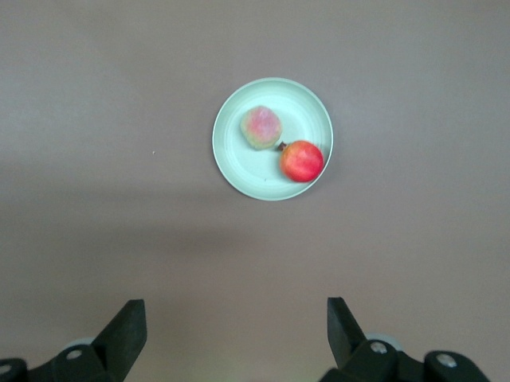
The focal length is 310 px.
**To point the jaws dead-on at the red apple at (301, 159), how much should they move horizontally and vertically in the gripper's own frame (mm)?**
91 mm right, then 73 mm up.

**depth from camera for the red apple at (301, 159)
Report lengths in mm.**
534 mm.

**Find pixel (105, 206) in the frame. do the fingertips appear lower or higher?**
Lower.

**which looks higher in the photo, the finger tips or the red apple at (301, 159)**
The red apple at (301, 159).

